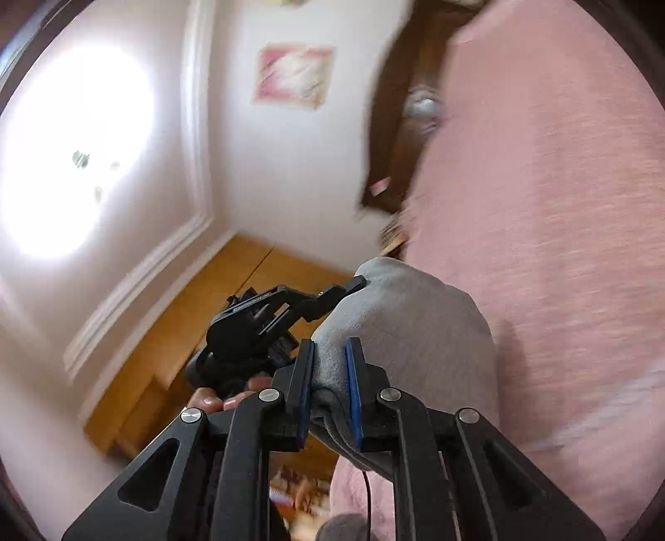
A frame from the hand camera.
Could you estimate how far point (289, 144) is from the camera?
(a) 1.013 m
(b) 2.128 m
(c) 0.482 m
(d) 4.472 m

(b) 2.128 m

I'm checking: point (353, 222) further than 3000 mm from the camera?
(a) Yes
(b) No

(b) No

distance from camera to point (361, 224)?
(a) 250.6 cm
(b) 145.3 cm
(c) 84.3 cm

(a) 250.6 cm

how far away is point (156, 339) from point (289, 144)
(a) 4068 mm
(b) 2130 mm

(b) 2130 mm

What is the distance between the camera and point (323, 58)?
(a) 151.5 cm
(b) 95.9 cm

(a) 151.5 cm

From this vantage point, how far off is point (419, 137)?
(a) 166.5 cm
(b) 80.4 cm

(a) 166.5 cm

